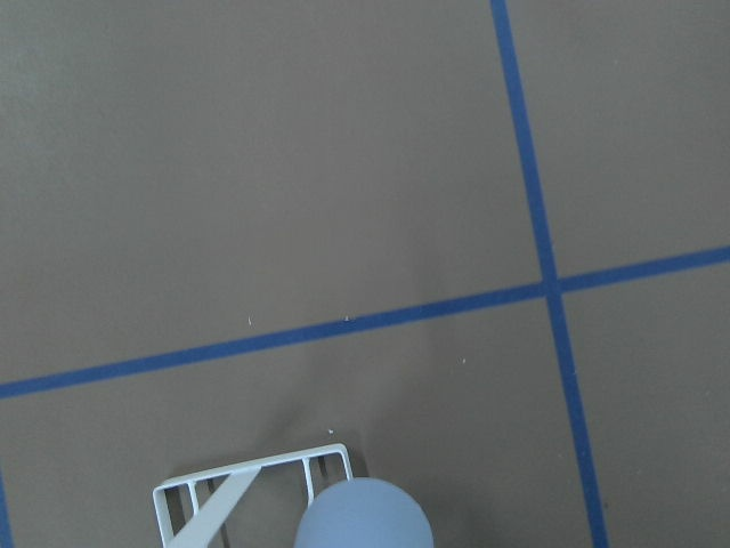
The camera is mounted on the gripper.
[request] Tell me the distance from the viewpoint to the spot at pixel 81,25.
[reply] Somewhere near 15 inches.
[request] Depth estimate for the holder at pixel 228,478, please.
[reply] Depth: 13 inches.
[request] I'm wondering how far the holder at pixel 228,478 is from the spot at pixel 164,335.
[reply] Around 4 inches.
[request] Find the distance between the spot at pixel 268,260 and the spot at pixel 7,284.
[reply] ~7 inches
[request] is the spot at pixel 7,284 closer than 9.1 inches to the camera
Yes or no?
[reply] no
